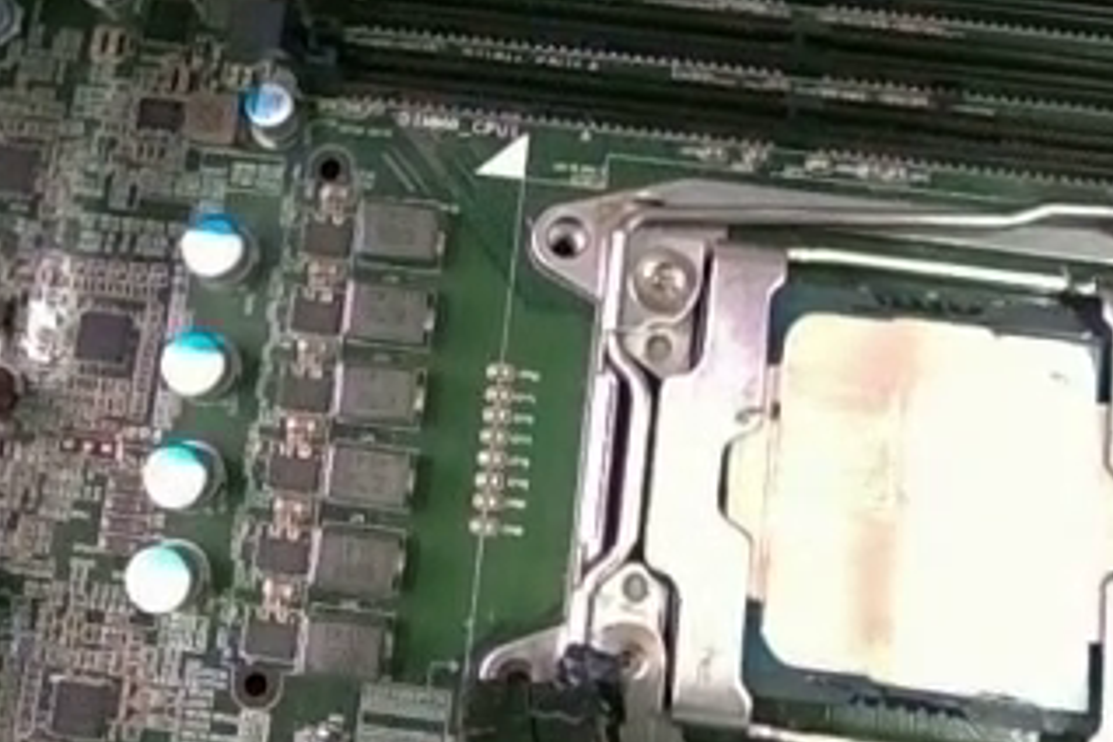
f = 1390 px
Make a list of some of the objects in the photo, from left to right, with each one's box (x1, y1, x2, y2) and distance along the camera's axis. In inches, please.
blue-topped capacitor: [140, 438, 220, 511]; 6.7 in
blue-topped capacitor: [161, 329, 242, 399]; 6.8 in
blue-topped capacitor: [178, 206, 259, 287]; 6.9 in
blue-topped capacitor: [242, 77, 304, 150]; 7.1 in
metal screw: [634, 252, 696, 312]; 6.9 in

